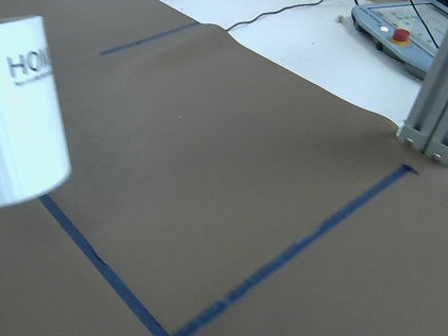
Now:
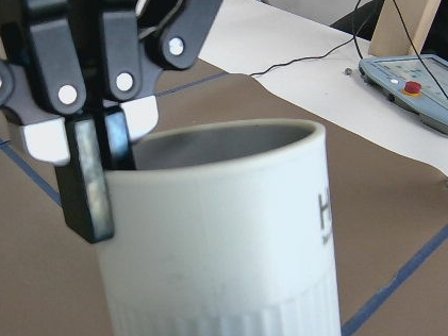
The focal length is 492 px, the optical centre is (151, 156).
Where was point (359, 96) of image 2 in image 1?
[347, 45]
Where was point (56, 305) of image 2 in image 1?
out of view
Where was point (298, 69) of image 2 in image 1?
[288, 17]
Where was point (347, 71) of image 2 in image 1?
[339, 19]
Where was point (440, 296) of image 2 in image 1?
[359, 245]
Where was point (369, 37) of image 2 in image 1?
out of view
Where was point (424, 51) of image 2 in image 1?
out of view
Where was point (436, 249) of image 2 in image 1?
[369, 200]
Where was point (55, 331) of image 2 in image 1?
out of view
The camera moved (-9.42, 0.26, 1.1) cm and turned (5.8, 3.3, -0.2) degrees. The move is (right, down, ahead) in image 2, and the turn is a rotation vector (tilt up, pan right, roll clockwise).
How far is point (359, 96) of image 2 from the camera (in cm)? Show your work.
Match in image 1: (347, 45)
Lens distortion: small
Without the rotation = (347, 45) rotated by (-5.8, -3.3, 0.2) degrees = (312, 99)
Parallax in x = 312 - 359 = -47 px
Pixels from centre = 312 - 151 = 161 px
Depth = (focal length · move right - pixels from centre · move ahead) / parallax = (492 · (-9.42) - 161 · 1.1) / (-47) = (-4634.64 - 177.1) / (-47) = -4811.74 / (-47) = 102.4 cm
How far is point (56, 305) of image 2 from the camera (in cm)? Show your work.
Match in image 1: out of view, so can't triangulate
Estimated depth ≈ 39.9 cm
